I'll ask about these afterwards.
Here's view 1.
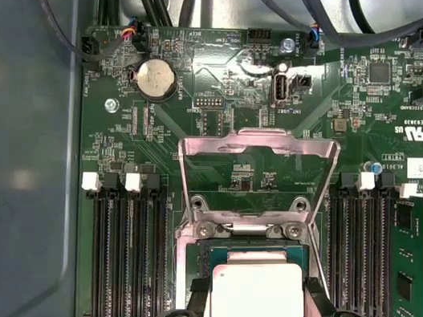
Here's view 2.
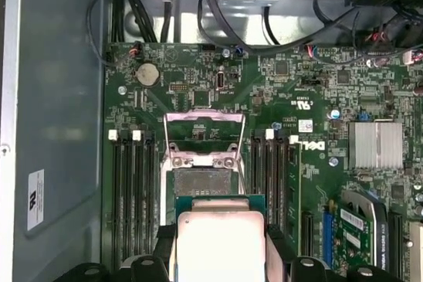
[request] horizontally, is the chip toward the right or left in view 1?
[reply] Right
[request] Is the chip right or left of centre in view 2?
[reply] Right
